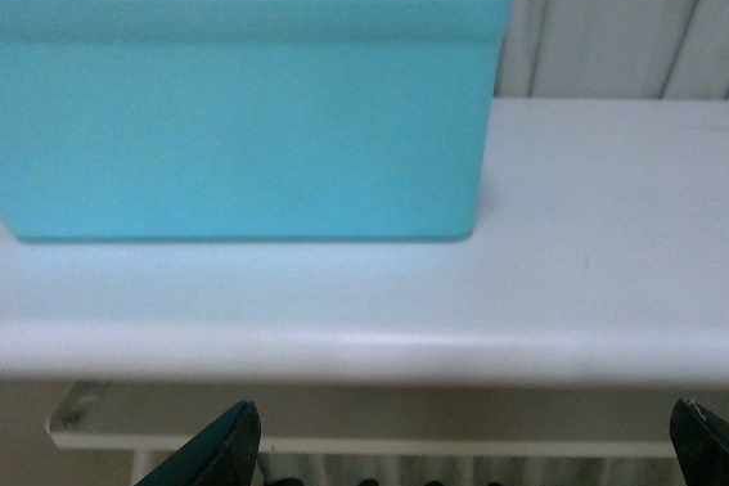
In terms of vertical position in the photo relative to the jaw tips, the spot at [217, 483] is further down.
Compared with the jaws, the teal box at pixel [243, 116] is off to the left.
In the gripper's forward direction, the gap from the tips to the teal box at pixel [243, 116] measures 0.18 m.
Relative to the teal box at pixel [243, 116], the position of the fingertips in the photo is lower.
